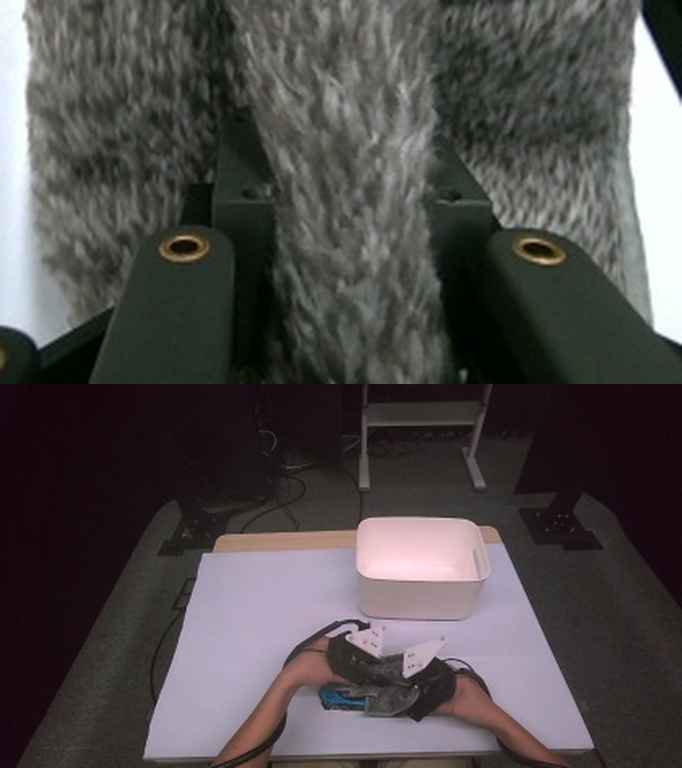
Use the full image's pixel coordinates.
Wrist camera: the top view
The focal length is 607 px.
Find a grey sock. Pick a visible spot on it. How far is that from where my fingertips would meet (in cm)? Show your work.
Where the fingertips would meet: pixel (321, 151), depth ≈ 11.4 cm
Grey sock: pixel (348, 140), depth ≈ 7.4 cm
Forward = object depth - fingertip depth = 7.4 - 11.4 = -4.0 cm
Right of the fingertips ≈ 0.0 cm
Down from the fingertips ≈ -0.4 cm
Total distance = √(forward² + right² + down²) = √((-4.0)² + 0.0² + (-0.4)²) = 4.0 cm
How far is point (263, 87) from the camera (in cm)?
7.9
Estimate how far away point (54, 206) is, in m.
0.108
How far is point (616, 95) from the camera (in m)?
0.099
